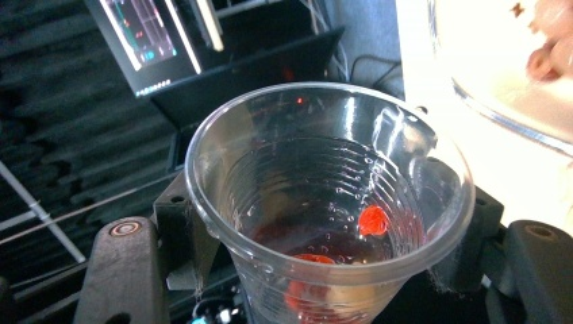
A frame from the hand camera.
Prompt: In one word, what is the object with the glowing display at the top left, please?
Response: Monitor

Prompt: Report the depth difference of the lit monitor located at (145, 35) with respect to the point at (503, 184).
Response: Approximately 1.03 meters.

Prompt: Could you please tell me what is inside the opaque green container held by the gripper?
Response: It's actually clear, with red pieces inside.

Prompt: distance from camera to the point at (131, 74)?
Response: The depth is 1.39 meters.

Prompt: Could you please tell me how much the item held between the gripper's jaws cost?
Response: I'm sorry, but the photo can't show how much it cost.

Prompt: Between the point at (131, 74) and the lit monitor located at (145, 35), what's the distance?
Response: I'd say 0.19 meters.

